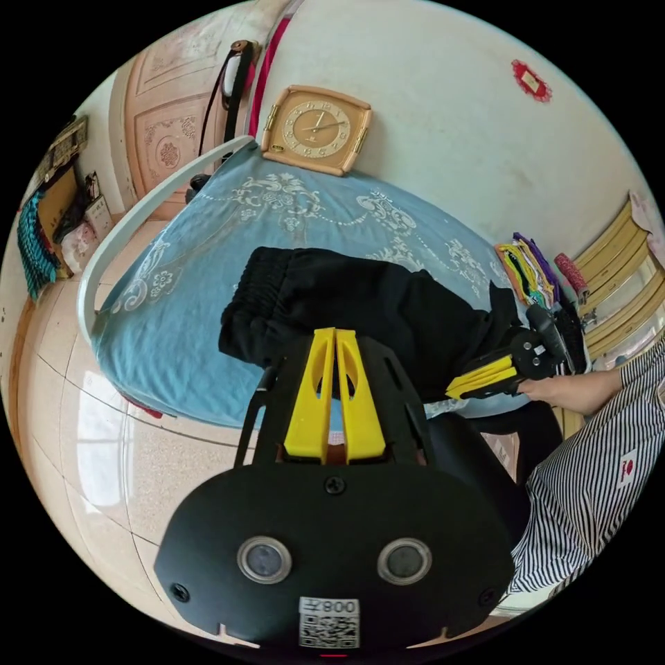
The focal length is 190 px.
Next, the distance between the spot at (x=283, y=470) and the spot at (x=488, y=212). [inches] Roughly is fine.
70
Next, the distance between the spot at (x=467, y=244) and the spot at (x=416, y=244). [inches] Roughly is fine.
23
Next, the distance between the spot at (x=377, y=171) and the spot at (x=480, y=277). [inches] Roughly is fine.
35
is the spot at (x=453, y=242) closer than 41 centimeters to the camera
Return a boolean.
false
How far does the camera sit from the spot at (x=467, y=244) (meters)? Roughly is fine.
0.97
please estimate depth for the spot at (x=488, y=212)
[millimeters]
980
